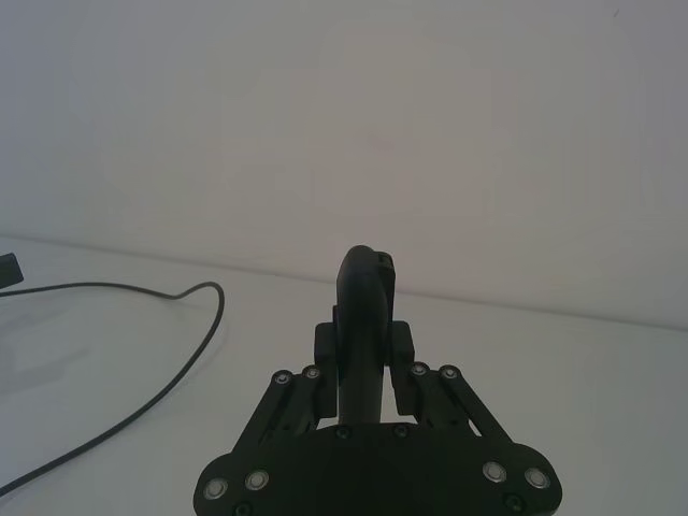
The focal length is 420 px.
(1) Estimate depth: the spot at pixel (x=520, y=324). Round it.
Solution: 42 centimetres from the camera.
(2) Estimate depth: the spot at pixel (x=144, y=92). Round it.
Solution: 48 centimetres from the camera.
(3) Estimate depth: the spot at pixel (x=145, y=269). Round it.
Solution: 54 centimetres from the camera.
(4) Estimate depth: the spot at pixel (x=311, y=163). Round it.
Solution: 46 centimetres from the camera.
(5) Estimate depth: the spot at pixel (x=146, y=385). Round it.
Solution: 34 centimetres from the camera.
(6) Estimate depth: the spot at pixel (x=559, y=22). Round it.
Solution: 35 centimetres from the camera.
